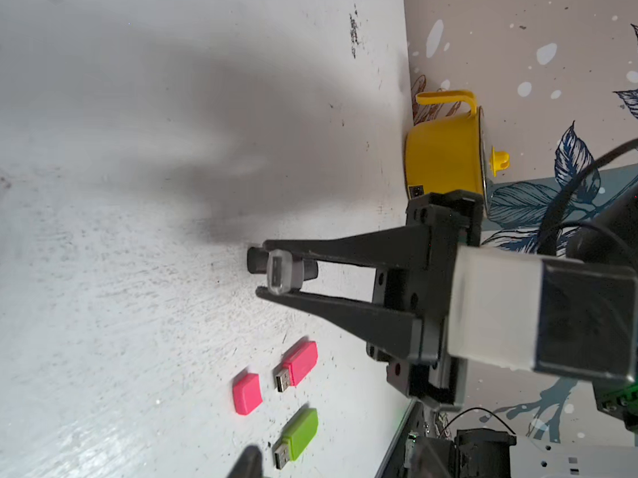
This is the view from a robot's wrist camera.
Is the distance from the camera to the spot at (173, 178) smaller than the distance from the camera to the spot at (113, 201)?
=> no
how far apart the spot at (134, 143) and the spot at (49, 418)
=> about 4.5 inches
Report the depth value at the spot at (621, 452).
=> about 15.1 inches
